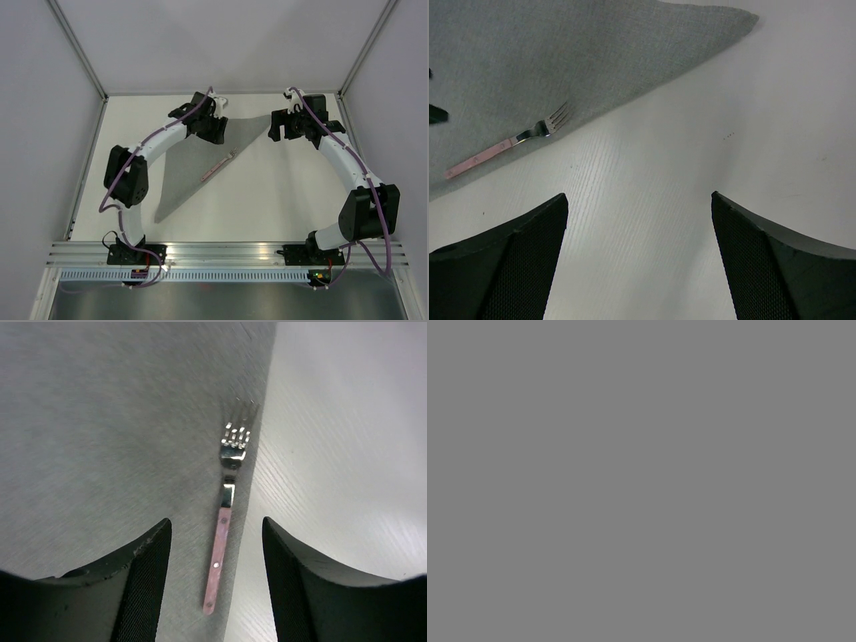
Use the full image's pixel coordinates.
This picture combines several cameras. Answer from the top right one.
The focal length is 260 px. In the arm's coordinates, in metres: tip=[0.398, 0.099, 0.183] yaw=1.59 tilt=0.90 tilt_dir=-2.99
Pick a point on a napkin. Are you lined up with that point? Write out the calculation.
Napkin: pixel (575, 53)
Going straight down, the gripper lands at: (661, 180)
Error right in the image ≈ -0.111 m
Error up in the image ≈ 0.164 m
Image right, in the arm's axes = (cos(yaw), sin(yaw)) = (cos(1.59), sin(1.59)) = (-0.019, 1.000)
Image up, in the arm's axes = (-sin(yaw), cos(yaw)) = (-1.000, -0.019)
Move = error right × image right + error up × image up = -0.111 × (-0.019, 1.000) + 0.164 × (-1.000, -0.019) = (-0.162, -0.114) m
New position = tip + move = (0.398, 0.099) + (-0.162, -0.114) = (0.236, -0.015) m
Length of the move = √((-0.162)² + (-0.114)²) = 0.198 m
Lined up (within 0.02 m)? 0.198 ≥ 0.02, so no
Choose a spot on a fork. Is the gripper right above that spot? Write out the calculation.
Fork: pixel (509, 141)
Going straight down, the gripper lands at: (661, 180)
Error right in the image ≈ -0.205 m
Error up in the image ≈ 0.052 m
Image right, in the arm's axes = (cos(yaw), sin(yaw)) = (cos(1.59), sin(1.59)) = (-0.019, 1.000)
Image up, in the arm's axes = (-sin(yaw), cos(yaw)) = (-1.000, -0.019)
Move = error right × image right + error up × image up = -0.205 × (-0.019, 1.000) + 0.052 × (-1.000, -0.019) = (-0.048, -0.206) m
New position = tip + move = (0.398, 0.099) + (-0.048, -0.206) = (0.350, -0.107) m
Length of the move = √((-0.048)² + (-0.206)²) = 0.212 m
Lined up (within 0.02 m)? 0.212 ≥ 0.02, so no
